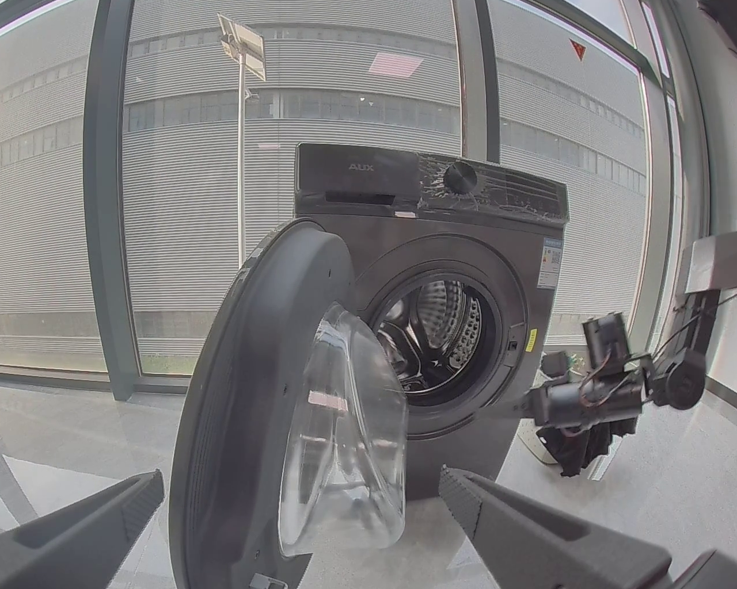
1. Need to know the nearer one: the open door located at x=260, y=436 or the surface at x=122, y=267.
The open door located at x=260, y=436, it seems.
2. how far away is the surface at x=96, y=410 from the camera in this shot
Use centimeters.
81.0 cm from the camera.
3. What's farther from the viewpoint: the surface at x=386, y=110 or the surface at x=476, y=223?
The surface at x=386, y=110 is further away.
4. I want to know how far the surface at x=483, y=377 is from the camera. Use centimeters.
Depth: 66.0 cm.
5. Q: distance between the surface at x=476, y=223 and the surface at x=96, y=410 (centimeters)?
That's roughly 142.0 cm.
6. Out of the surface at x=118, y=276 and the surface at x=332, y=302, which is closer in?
Looks like the surface at x=332, y=302.
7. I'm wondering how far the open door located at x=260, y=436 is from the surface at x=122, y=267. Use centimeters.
It comes to 122.6 cm.
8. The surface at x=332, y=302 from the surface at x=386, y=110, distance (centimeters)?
~109.7 cm
